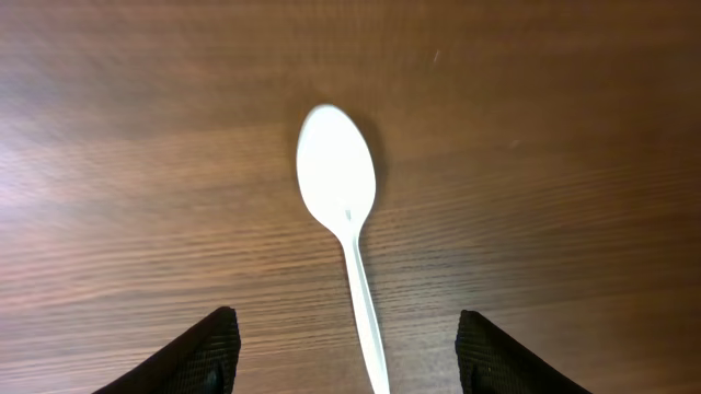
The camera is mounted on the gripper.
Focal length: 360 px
Please tell me how far I should go up or down in the end effector's frame to center on the white spoon.

1.6 centimetres up

Guess how far the white spoon is from the lens.

17.1 centimetres

How far is the white spoon laterally from where the fingertips are?

0.7 centimetres to the left

